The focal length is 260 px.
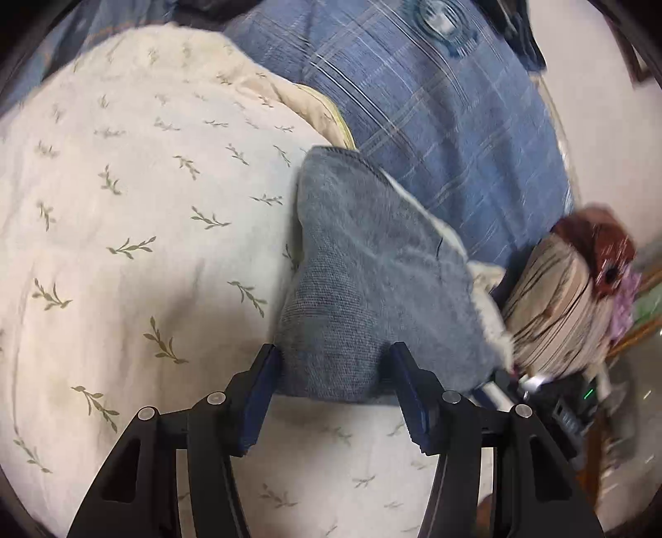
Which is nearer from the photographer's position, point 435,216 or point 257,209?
point 257,209

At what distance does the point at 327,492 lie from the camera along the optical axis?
120 mm

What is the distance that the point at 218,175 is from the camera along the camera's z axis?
0.160m

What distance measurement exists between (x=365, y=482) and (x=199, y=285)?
0.552 feet

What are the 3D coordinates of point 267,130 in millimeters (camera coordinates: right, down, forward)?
(-69, -156, 225)

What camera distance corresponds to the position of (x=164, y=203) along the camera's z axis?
12.3cm

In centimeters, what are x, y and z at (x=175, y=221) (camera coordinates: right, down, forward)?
(-9.1, -3.5, 12.4)

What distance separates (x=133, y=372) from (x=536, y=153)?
64.6 cm

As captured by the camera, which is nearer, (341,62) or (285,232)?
(285,232)

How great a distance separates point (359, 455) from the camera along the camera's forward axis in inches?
5.74

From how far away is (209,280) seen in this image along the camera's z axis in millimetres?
127

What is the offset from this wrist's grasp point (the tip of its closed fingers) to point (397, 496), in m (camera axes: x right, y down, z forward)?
(0.052, 0.141, 0.019)

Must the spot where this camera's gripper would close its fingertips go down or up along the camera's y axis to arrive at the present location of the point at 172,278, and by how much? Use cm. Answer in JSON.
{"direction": "up", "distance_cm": 3.6}

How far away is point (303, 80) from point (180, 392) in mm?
360

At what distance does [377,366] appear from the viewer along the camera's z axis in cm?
12.2

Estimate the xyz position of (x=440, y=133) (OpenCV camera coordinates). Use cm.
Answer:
(16.6, -23.0, 32.8)

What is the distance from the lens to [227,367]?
11.6 cm

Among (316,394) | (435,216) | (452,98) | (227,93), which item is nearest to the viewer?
(316,394)

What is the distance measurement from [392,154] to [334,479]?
15.50 inches

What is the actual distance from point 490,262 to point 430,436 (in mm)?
529

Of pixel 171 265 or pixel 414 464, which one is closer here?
pixel 171 265

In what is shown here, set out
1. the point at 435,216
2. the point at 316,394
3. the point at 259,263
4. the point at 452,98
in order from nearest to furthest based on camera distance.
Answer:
the point at 316,394, the point at 259,263, the point at 452,98, the point at 435,216

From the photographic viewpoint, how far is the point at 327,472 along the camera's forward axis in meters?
0.126

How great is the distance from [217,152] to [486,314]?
532 millimetres

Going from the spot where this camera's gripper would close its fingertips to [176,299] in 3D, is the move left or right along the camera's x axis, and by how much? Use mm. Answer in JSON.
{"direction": "left", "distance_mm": 78}

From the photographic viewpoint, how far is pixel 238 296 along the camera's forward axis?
0.446ft

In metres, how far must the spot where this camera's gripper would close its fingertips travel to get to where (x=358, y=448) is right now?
0.083
